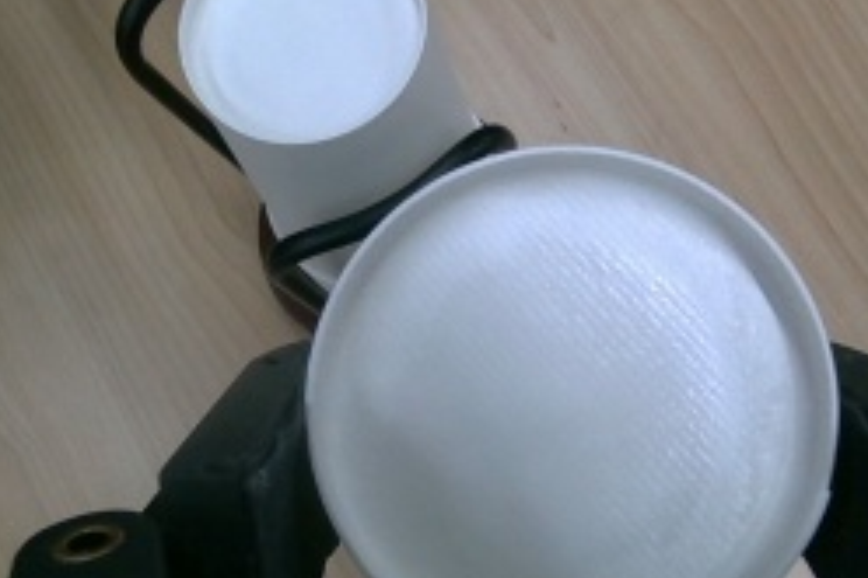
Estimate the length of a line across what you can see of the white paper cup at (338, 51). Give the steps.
Physical size ≈ 5.2 cm
Opposite edges: (213, 114), (425, 8)
Size in pixels = √((425 - 213)² + (114 - 8)²) = 237 px
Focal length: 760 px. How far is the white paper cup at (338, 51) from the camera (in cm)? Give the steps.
Distance from the camera = focal length · physical size / size in pixels = 760 · 5.2 / 237 = 16.7 cm
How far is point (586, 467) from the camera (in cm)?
8.1
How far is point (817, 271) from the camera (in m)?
0.297
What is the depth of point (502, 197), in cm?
8.4
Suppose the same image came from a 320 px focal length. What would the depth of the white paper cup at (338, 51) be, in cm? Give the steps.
Distance from the camera = focal length · physical size / size in pixels = 320 · 5.2 / 237 = 7.0 cm
